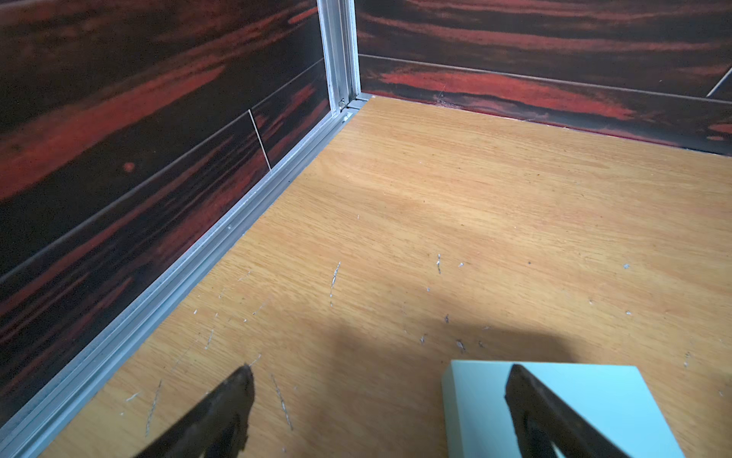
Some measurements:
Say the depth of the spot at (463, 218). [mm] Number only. 241
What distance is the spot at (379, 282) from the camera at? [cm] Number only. 20.2
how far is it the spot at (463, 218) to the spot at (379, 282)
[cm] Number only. 10.2
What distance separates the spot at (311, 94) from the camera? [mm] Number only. 373
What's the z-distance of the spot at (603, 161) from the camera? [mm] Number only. 298
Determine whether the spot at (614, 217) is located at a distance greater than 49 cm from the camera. No.
